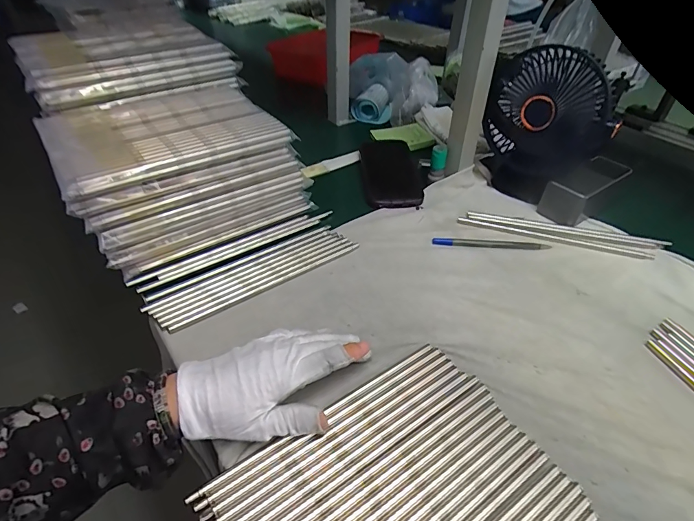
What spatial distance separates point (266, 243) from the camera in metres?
0.49

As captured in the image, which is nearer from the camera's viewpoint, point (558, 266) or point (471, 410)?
point (471, 410)

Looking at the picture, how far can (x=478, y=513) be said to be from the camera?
0.27 m

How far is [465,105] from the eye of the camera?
531 mm

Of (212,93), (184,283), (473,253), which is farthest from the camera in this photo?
(212,93)

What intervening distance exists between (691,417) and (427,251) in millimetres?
280

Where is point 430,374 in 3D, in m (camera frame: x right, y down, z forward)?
(0.073, 0.099, 0.352)

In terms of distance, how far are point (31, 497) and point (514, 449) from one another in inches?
13.12

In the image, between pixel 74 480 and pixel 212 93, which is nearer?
pixel 74 480

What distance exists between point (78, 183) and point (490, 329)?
16.12 inches

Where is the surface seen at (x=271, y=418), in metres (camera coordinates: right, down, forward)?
(-0.055, 0.114, 0.291)

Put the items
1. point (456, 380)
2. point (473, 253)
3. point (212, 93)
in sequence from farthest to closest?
point (212, 93) > point (473, 253) > point (456, 380)

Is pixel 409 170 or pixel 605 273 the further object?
pixel 409 170

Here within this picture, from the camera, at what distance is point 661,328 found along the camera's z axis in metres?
0.40

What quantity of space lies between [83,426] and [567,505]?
0.33 m

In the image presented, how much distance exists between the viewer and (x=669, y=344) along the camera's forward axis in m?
0.39

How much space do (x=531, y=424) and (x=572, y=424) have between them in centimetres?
3.4

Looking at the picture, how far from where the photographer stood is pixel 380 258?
1.584 ft

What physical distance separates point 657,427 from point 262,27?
5.959 feet

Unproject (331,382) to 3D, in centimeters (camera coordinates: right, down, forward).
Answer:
(-1.3, 10.4, 34.3)

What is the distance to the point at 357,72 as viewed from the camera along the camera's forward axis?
0.85 meters

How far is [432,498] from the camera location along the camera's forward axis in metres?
0.28

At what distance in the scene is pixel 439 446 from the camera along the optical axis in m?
0.30
